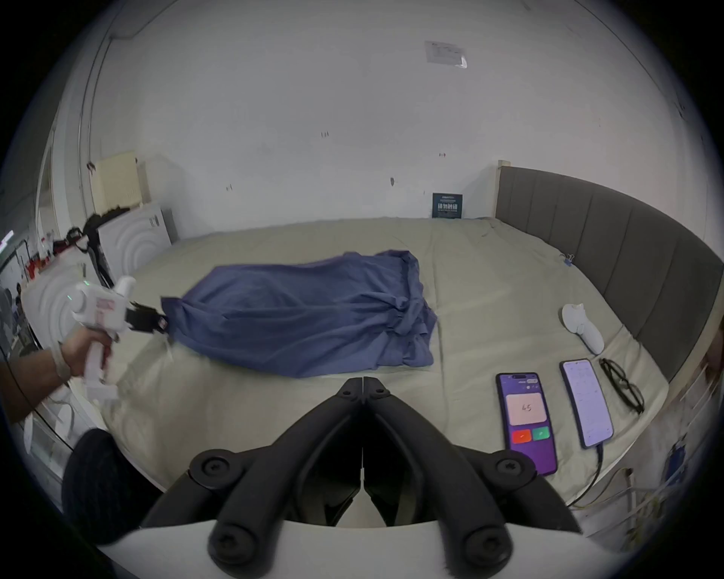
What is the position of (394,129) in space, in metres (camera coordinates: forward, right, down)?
(0.885, 0.163, -0.814)

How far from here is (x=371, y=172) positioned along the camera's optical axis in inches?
39.97

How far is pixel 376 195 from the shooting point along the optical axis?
107.7cm

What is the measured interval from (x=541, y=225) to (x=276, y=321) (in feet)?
3.02

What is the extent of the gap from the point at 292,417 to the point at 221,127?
1.50 m

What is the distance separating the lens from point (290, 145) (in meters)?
0.94

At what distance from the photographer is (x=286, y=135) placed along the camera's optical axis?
0.91 m

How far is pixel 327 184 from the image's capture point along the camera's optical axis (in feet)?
3.46

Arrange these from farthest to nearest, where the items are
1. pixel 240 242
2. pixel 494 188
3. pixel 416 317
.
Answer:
pixel 494 188, pixel 240 242, pixel 416 317

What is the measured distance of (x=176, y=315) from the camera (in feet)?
1.23

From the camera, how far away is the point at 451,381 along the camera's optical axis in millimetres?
270

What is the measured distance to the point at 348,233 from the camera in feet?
2.72

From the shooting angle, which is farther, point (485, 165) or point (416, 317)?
point (485, 165)

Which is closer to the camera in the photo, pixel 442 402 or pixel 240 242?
pixel 442 402

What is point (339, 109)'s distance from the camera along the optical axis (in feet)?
2.75

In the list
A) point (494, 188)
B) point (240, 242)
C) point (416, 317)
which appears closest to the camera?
point (416, 317)

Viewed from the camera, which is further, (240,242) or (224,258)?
(240,242)

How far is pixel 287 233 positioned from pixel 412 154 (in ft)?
2.46

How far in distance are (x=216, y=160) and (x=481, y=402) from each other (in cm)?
160.5

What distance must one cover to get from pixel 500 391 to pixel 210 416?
416 millimetres

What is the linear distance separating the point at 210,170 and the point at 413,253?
1.34 meters

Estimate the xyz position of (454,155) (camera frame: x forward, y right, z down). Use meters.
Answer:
(0.924, 0.491, -0.716)

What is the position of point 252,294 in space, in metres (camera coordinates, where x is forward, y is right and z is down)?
(0.463, -0.260, 0.011)
